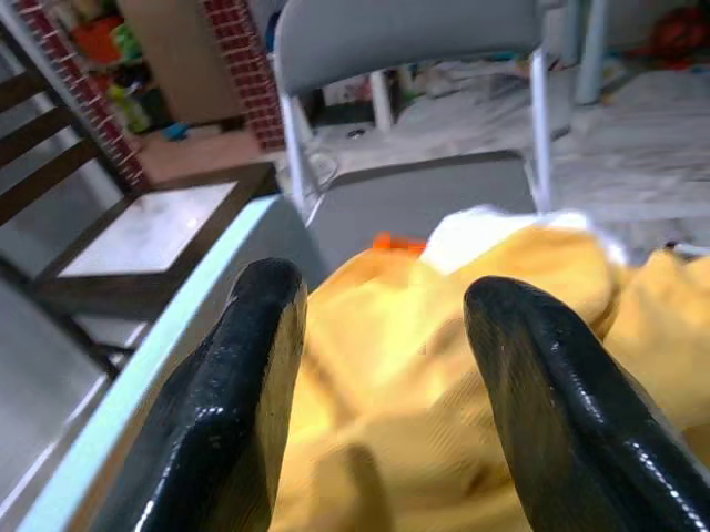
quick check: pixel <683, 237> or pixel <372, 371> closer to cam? Pixel <372, 371>
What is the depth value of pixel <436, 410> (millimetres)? 150 mm
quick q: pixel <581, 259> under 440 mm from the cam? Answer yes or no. Yes
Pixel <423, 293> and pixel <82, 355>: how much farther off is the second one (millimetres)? 820 mm
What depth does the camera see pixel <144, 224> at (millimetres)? 901 mm
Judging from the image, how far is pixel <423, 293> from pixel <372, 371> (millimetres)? 52 mm
